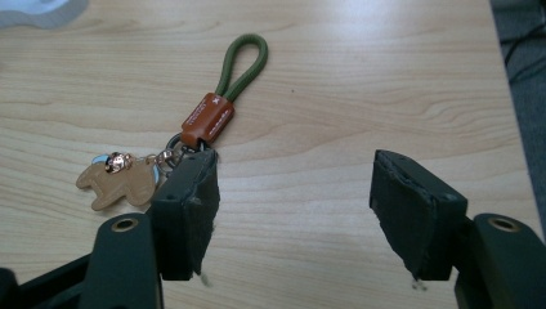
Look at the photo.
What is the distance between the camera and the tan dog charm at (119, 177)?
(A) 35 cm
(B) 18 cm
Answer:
B
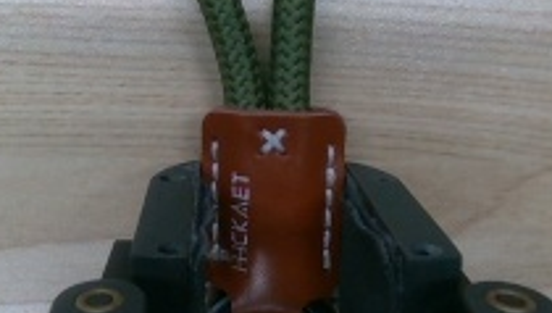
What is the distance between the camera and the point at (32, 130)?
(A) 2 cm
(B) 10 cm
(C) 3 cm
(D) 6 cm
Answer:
B
